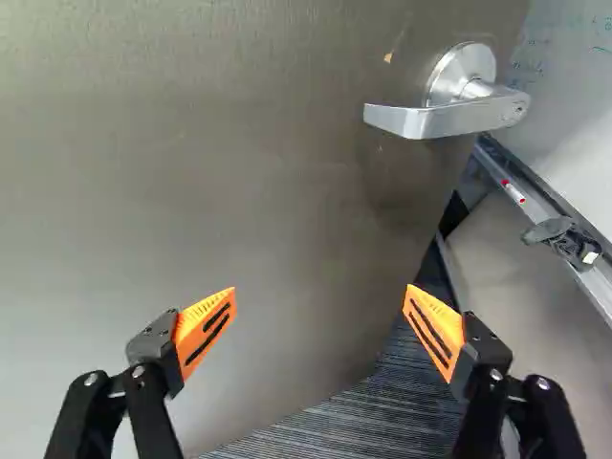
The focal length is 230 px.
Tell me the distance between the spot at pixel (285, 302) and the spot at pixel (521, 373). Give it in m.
0.939m
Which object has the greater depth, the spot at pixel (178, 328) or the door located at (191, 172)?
the door located at (191, 172)
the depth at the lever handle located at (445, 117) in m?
0.181m
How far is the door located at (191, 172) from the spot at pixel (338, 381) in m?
0.796m
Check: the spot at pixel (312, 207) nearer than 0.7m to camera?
yes
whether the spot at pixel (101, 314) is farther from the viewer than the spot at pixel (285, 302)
no
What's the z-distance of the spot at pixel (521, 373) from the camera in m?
0.778m
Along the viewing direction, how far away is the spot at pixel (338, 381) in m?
0.763m
